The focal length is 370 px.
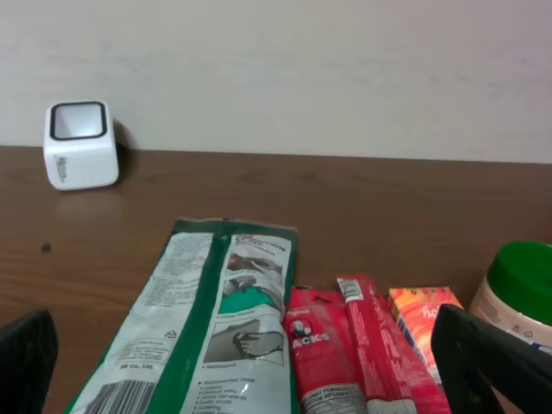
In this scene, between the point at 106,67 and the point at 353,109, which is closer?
the point at 106,67

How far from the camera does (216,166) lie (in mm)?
570

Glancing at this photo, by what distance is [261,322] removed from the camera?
251 millimetres

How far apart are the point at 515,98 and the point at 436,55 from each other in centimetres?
15.2

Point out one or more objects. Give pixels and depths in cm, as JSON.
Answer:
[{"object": "plain white wall", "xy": [336, 69], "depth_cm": 56.3}]

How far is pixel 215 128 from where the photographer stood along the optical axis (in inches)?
23.45

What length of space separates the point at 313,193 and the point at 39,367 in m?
0.453

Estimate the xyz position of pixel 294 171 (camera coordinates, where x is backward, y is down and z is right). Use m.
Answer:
(-0.573, -0.053, 0.027)

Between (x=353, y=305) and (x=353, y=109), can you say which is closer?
(x=353, y=305)

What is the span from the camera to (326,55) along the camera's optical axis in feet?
1.812

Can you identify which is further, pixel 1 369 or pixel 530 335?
pixel 530 335

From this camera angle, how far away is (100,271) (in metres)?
0.349

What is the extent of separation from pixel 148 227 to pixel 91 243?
6.4 centimetres

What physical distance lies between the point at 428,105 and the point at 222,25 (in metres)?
0.337

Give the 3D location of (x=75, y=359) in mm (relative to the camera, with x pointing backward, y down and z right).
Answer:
(-266, 115, -151)

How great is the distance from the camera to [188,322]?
0.269 m

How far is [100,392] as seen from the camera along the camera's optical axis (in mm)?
210

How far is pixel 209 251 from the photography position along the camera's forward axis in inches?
13.89
